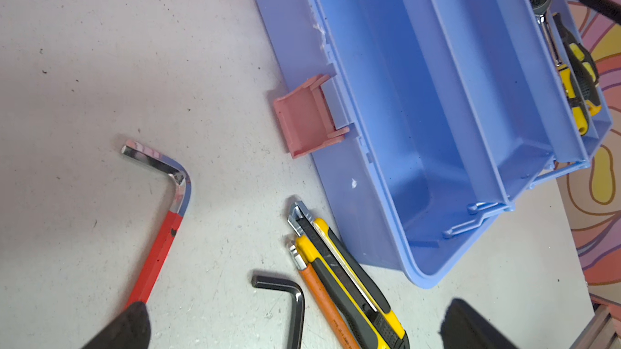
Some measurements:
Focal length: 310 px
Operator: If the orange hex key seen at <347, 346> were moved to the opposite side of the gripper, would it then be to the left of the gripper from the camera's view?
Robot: Yes.
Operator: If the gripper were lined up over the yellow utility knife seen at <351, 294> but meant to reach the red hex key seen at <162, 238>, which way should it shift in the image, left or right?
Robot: Left.
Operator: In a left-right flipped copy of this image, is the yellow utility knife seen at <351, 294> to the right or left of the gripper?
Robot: Left.
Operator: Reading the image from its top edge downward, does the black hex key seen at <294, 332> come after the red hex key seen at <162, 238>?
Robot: Yes.
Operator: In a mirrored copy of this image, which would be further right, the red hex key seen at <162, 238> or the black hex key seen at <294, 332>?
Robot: The red hex key.
